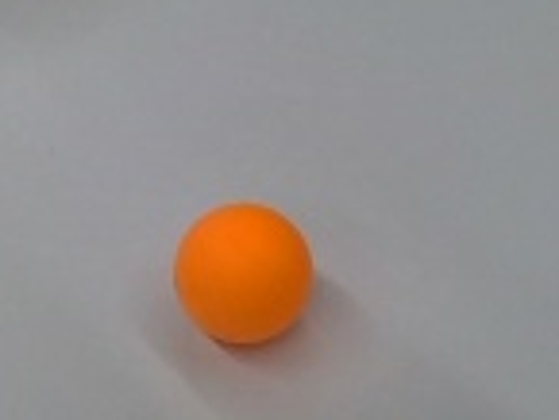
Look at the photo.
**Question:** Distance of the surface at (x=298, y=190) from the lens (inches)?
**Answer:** 11.5 in

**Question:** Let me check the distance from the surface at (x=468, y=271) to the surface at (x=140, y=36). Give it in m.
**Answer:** 0.177 m

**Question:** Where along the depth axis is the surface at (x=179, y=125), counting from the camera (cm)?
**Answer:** 31.6 cm

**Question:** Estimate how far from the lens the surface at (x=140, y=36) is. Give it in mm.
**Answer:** 359 mm

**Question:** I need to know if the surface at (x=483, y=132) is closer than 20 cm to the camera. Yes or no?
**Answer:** no

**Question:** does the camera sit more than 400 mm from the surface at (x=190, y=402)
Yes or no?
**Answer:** no

